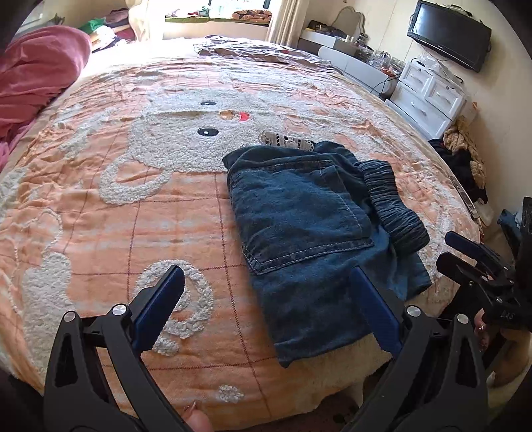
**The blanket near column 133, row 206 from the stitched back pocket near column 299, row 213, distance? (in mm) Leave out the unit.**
158

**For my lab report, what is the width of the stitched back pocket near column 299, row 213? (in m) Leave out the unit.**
0.095

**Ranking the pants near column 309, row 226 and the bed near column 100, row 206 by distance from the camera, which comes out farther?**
bed

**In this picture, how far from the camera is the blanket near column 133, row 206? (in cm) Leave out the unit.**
17.3

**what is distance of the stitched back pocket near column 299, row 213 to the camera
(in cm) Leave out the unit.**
14.3

